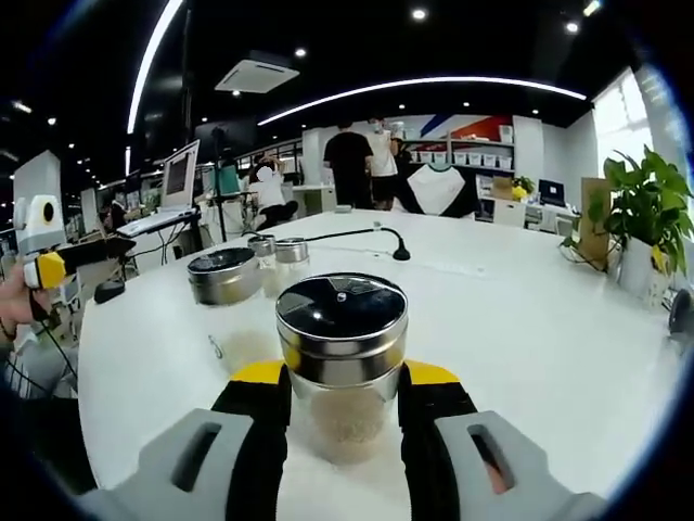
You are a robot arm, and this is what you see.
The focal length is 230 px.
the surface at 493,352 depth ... 7.5 inches.
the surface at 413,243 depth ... 22.2 inches.
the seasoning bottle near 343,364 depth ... 2.8 inches.
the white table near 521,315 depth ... 9.4 inches.
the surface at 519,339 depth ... 7.8 inches.
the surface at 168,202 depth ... 27.1 inches.
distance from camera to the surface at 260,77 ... 86.9 inches.
